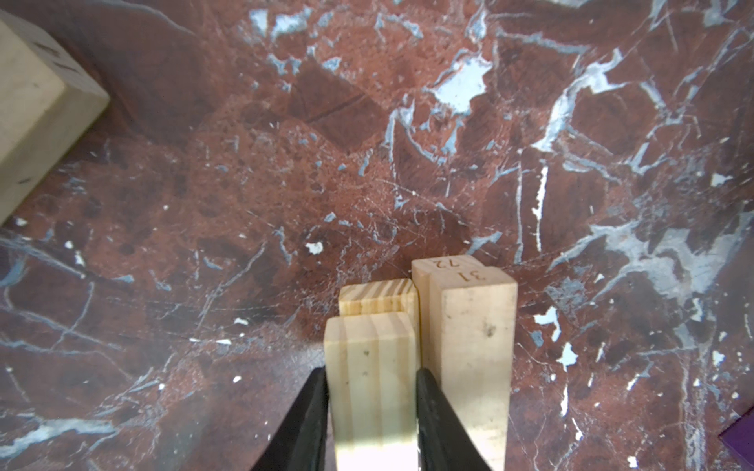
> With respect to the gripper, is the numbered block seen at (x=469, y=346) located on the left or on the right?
right
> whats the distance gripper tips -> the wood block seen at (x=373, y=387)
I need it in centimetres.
approx. 1.3 cm
